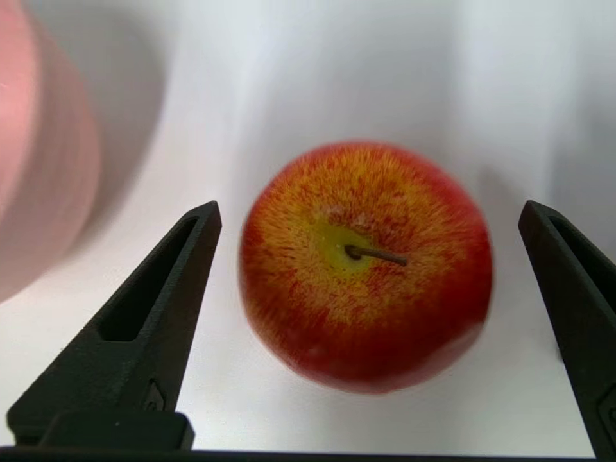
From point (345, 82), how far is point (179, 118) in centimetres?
9.9

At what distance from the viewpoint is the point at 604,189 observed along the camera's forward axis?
190 mm

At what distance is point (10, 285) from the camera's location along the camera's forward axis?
17.5cm

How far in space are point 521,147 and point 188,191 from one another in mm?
177

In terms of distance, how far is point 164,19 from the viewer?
270 millimetres

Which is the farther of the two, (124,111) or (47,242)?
(124,111)

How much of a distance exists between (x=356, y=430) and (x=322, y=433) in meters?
0.015

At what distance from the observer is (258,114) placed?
9.35 inches

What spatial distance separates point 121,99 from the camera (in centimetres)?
25.6

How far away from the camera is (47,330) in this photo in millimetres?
228

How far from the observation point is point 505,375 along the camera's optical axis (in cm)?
17.8

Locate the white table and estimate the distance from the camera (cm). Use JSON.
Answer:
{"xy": [329, 77], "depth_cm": 23.5}

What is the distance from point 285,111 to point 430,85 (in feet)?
0.266

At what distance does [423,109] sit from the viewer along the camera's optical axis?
0.218 m

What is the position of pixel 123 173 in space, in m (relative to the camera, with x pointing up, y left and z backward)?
(0.033, 0.105, -0.242)

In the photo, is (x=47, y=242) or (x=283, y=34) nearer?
(x=47, y=242)

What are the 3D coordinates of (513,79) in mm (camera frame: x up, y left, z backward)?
(80, -109, -213)

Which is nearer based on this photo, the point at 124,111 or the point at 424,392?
the point at 424,392

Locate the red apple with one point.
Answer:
[364,266]
